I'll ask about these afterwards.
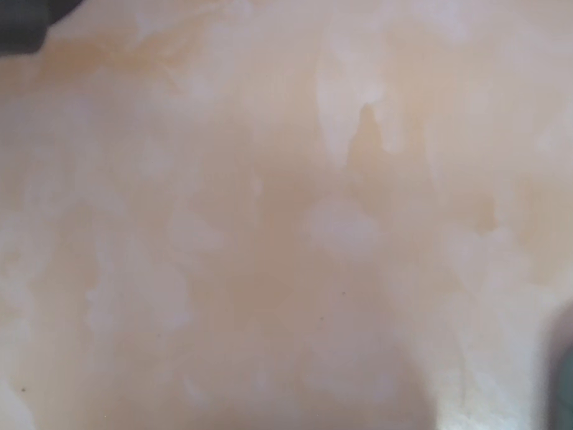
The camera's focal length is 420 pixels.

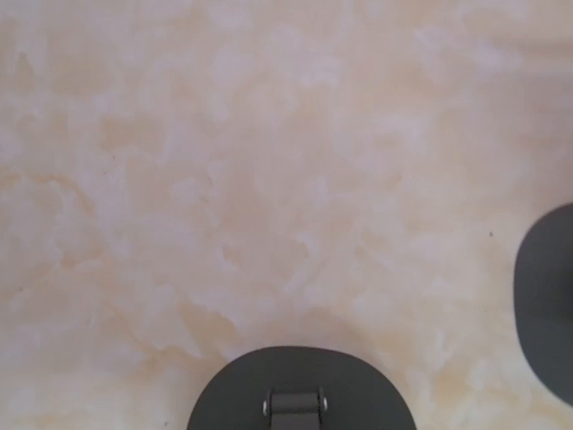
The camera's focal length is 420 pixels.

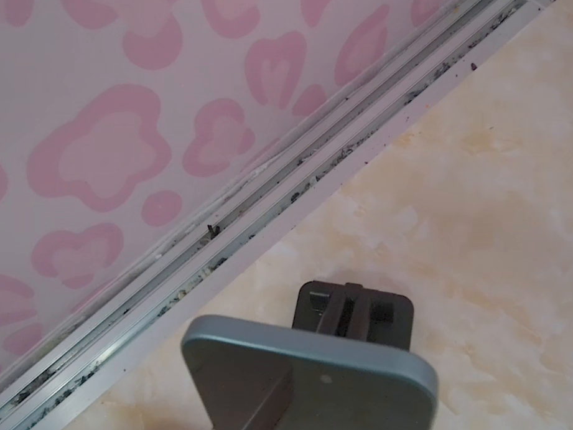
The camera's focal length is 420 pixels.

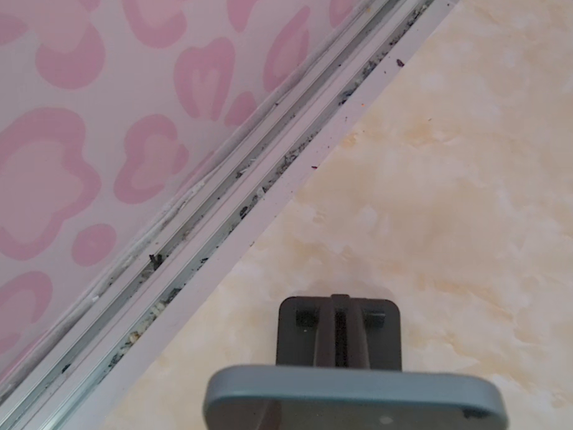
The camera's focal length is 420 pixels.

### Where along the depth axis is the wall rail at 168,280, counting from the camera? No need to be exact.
about 0.28 meters

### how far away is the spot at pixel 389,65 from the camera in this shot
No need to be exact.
about 0.33 meters

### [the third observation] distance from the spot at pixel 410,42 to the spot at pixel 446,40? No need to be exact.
about 0.03 meters

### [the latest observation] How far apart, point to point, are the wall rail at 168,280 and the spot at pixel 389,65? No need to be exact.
about 0.22 meters

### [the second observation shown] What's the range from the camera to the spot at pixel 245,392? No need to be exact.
about 0.14 meters

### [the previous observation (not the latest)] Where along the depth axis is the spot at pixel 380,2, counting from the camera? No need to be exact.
about 0.34 meters

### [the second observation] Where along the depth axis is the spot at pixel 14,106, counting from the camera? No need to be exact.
about 0.20 meters

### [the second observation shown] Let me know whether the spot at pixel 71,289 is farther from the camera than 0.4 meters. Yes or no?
no

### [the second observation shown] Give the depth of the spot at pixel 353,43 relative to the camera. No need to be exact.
about 0.20 meters

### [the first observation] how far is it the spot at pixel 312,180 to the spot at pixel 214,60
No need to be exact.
about 0.03 meters

